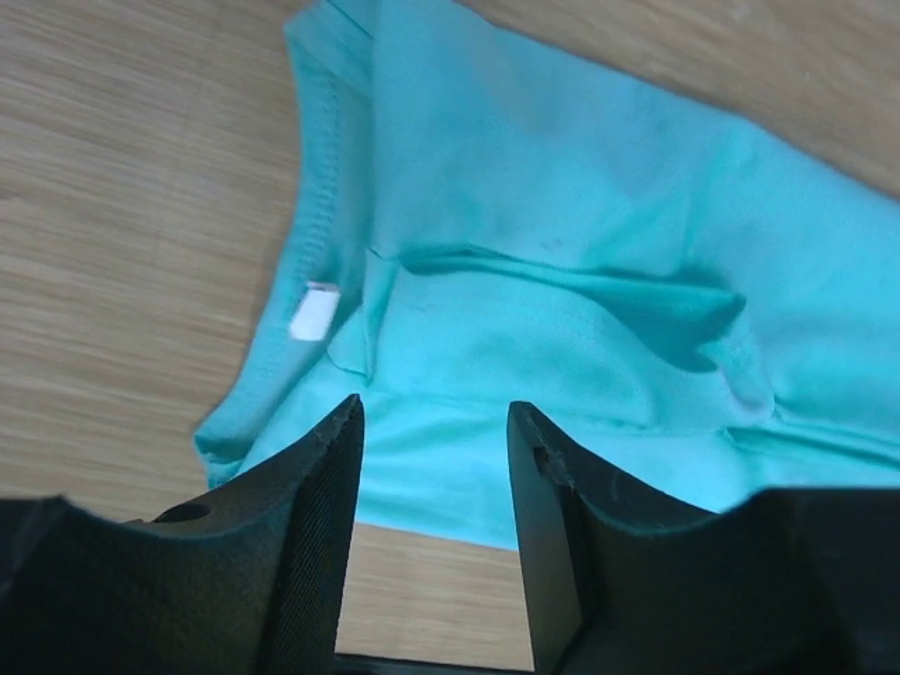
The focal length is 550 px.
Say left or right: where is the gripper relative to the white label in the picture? right
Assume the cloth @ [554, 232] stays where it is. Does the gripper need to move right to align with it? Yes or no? yes
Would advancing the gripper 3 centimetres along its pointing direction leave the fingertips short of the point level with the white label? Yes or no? yes
